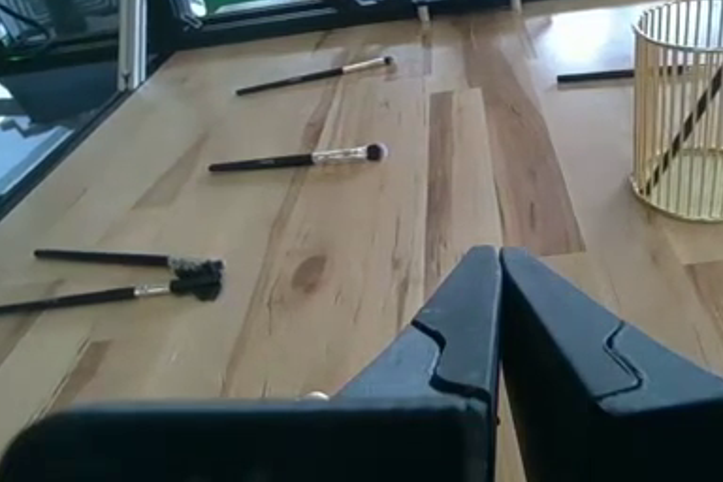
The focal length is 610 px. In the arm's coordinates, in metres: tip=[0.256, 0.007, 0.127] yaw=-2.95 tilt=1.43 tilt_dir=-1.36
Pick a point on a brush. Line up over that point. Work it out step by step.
Brush: pixel (371, 153)
Spot straight below the gripper: below the picture
Error right in the picture ≈ -0.088 m
Error up in the picture ≈ 0.305 m
Picture right, in the arm's axes = (cos(yaw), sin(yaw)) = (cos(-2.95), sin(-2.95)) = (-0.982, -0.190)
Picture up, in the arm's axes = (-sin(yaw), cos(yaw)) = (0.190, -0.982)
Move = error right × picture right + error up × picture up = -0.088 × (-0.982, -0.190) + 0.305 × (0.190, -0.982) = (0.144, -0.283) m
Goal = tip + move = (0.256, 0.007) + (0.144, -0.283) = (0.400, -0.276) m
Distance to move = √(0.144² + (-0.283)²) = 0.318 m
Lined up before the move (within 0.02 m)? 0.318 ≥ 0.02, so no
